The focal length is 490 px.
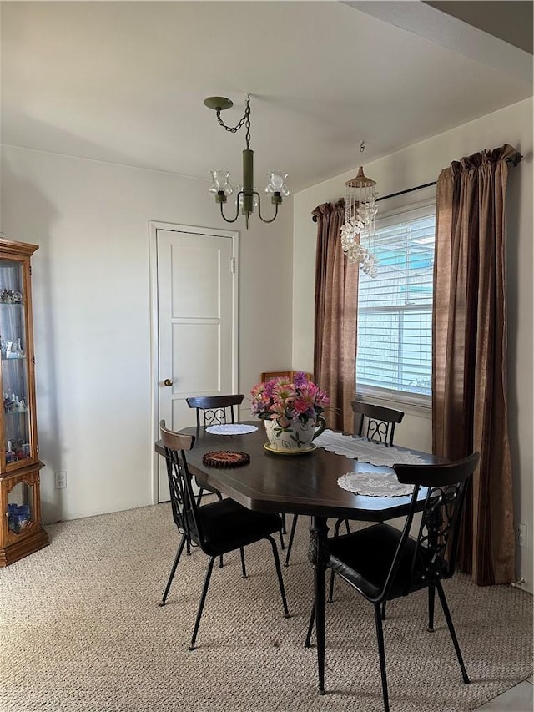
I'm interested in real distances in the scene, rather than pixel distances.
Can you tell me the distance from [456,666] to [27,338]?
9.60ft

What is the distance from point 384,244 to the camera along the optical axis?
3.53 metres

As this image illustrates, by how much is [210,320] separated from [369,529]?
233 centimetres

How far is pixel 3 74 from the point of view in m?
2.30

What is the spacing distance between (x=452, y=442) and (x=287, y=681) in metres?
1.55

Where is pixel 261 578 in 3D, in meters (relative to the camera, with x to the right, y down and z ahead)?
(-0.03, 1.27, 2.80)

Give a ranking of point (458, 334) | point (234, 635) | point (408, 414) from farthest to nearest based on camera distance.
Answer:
point (408, 414) > point (458, 334) > point (234, 635)

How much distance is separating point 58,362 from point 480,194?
2.94m

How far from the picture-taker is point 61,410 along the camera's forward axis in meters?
3.51

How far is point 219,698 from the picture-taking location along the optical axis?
191 centimetres

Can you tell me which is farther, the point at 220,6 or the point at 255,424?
the point at 255,424

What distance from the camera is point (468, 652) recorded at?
2168mm

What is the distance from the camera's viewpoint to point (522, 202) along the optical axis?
2611 mm

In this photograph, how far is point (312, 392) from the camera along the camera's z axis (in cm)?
243

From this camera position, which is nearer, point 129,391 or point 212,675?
point 212,675

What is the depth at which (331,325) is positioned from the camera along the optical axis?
386 cm

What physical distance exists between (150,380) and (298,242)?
1793mm

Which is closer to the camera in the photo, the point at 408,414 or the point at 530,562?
the point at 530,562

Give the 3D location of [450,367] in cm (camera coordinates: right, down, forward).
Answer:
(107, 7, 286)

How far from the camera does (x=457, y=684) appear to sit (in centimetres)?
197

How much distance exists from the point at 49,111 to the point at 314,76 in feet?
4.91

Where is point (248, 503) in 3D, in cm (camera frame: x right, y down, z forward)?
(-7, 58, 193)

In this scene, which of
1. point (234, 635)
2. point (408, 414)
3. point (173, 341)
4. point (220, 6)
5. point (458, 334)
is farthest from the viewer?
point (173, 341)
